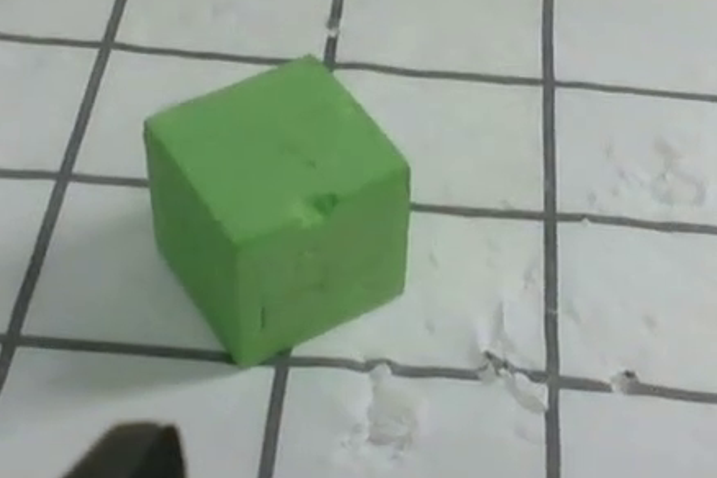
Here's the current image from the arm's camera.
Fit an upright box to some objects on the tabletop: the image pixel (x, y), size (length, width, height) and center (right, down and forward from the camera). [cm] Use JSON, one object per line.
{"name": "green cube", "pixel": [279, 203], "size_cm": [3.5, 3.3, 3.6], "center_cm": [-1.5, -0.2, 26.1]}

